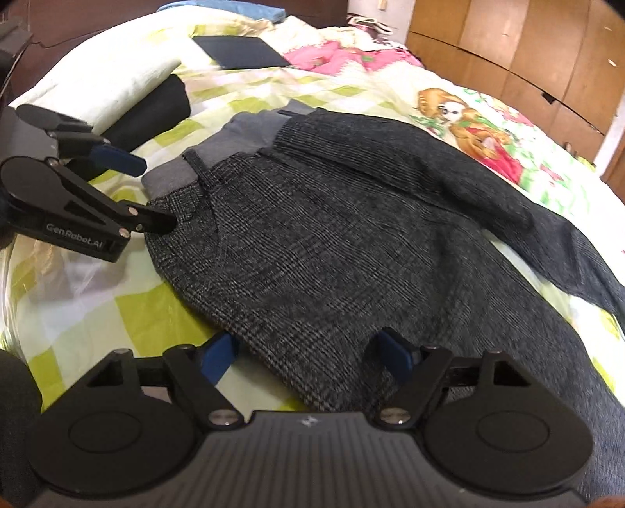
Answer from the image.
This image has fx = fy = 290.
Guess how far the spot at [102, 367] is from the lens. In cm, please. Answer: It's roughly 6.9 cm from the lens.
What is the direct line distance between the pants located at [332, 242] and the waistband located at [218, 156]? In cm, please. Answer: approx 13.9 cm
Along the viewing direction, how far away is the waistband located at [218, 156]? In cm, please. Answer: Looks like 25.7 cm.
Judge whether the pants located at [332, 242] lies more than 30 cm away from the camera. Answer yes or no. Answer: No
i need the depth for the spot at [343, 255]
In cm, please. Answer: Approximately 21.2 cm.
